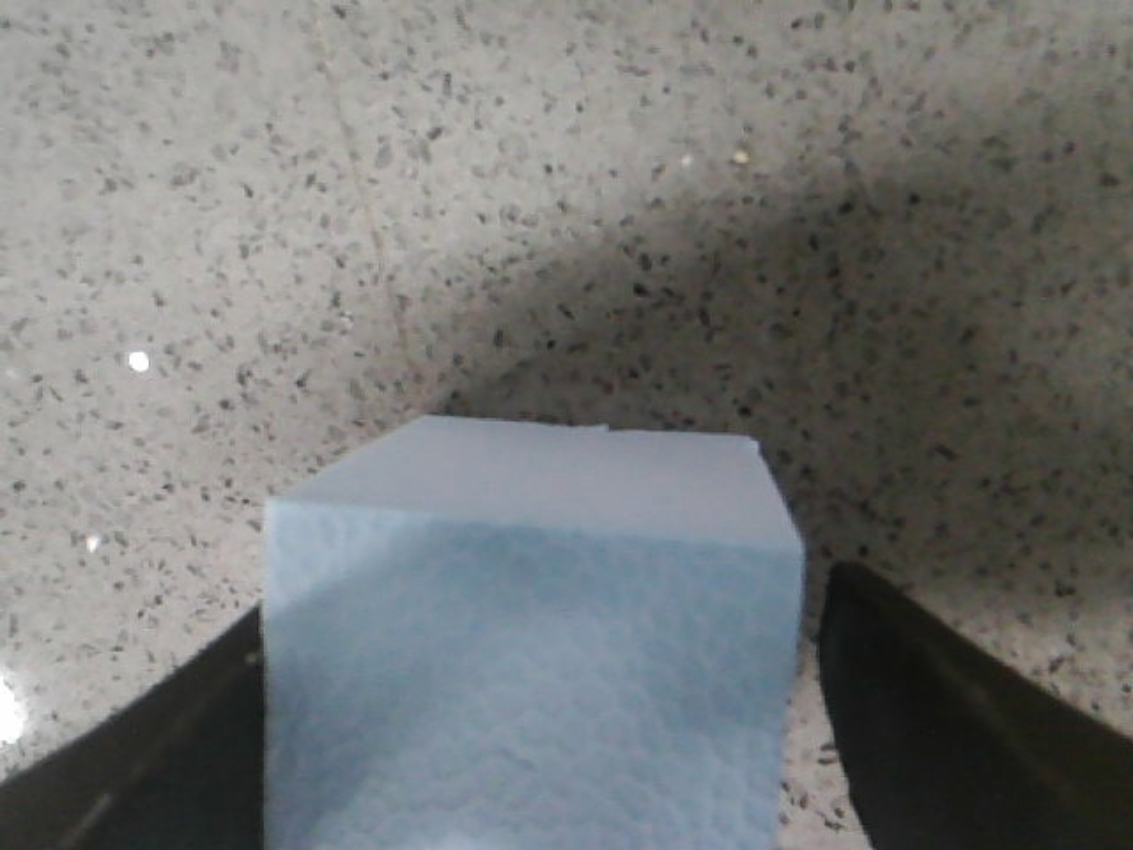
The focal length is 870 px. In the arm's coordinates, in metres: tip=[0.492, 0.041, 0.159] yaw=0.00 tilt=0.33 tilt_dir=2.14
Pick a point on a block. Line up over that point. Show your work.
Block: pixel (533, 657)
Going straight down, the gripper lands at: (583, 644)
Error right in the picture ≈ -0.002 m
Error up in the picture ≈ 0.006 m
Picture right, in the arm's axes = (cos(yaw), sin(yaw)) = (cos(0.00), sin(0.00)) = (1.000, 0.000)
Picture up, in the arm's axes = (-sin(yaw), cos(yaw)) = (0.000, 1.000)
Move = error right × picture right + error up × picture up = -0.002 × (1.000, 0.000) + 0.006 × (0.000, 1.000) = (-0.002, 0.006) m
New position = tip + move = (0.492, 0.041) + (-0.002, 0.006) = (0.490, 0.047) m
Length of the move = √((-0.002)² + 0.006²) = 0.006 m
Lined up before moving (within 0.02 m)? 0.006 < 0.02, so yes
